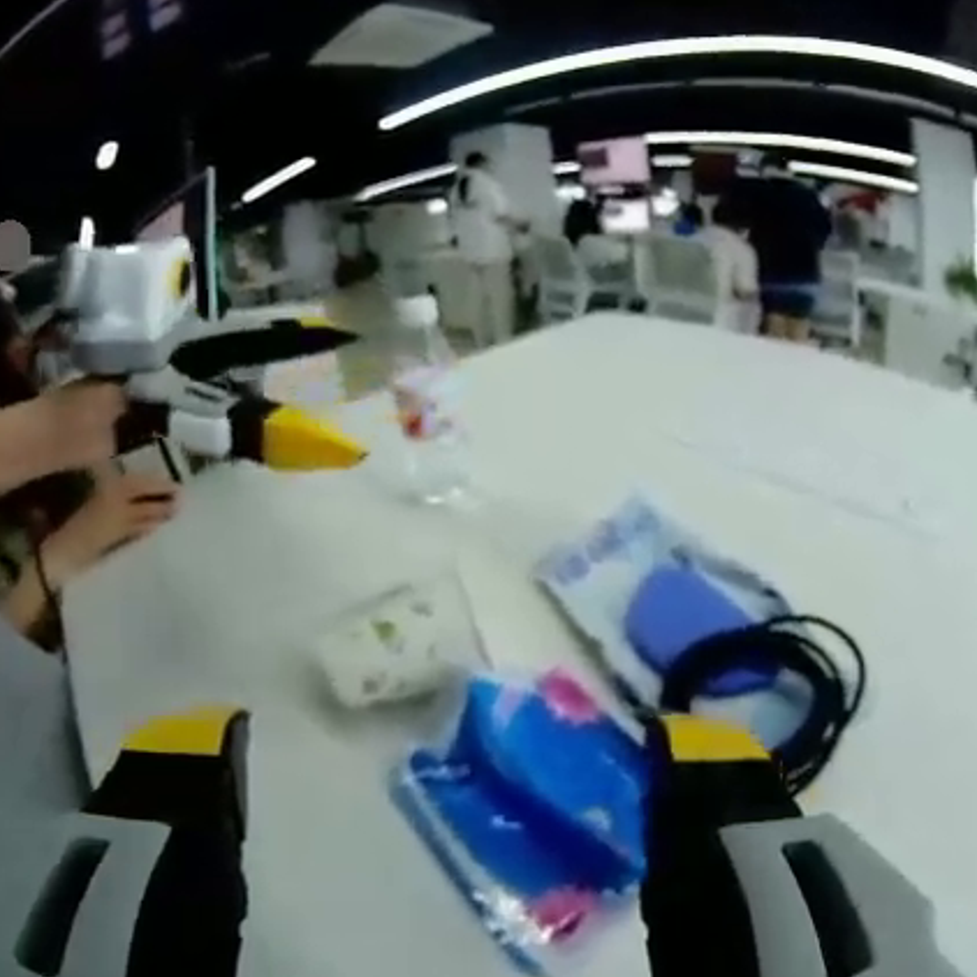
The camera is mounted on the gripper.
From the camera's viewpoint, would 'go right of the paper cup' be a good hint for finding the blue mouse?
Yes.

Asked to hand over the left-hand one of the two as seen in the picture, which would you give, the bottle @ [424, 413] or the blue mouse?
The bottle.

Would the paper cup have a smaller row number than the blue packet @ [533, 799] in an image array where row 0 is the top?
Yes.

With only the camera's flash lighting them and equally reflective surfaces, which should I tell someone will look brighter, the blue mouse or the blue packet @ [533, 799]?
The blue packet.

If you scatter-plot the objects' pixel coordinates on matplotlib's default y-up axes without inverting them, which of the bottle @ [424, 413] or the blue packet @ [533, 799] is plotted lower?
The bottle.

